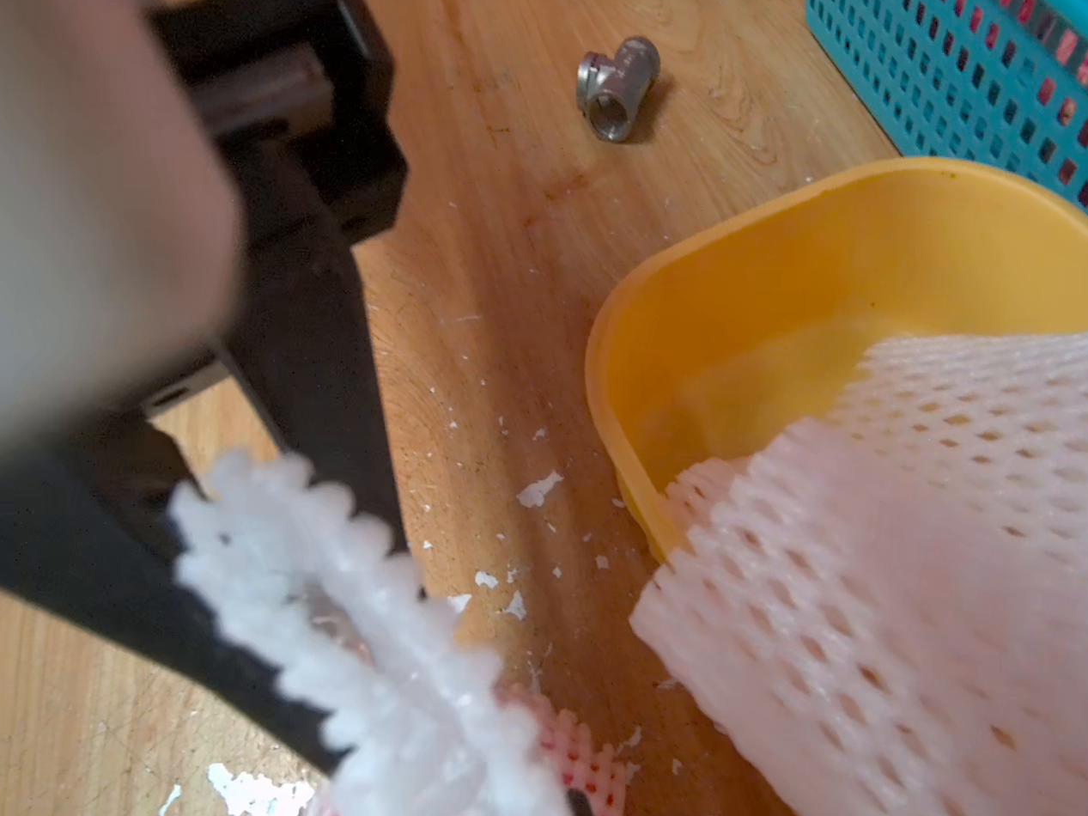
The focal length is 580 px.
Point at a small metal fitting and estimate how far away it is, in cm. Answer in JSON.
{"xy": [611, 83], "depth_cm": 33.4}
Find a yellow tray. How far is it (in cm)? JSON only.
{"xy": [926, 244], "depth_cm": 22.6}
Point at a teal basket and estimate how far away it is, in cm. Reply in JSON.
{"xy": [967, 69], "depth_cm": 26.3}
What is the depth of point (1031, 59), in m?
0.23
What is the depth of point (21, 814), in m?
0.20
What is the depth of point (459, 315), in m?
0.28
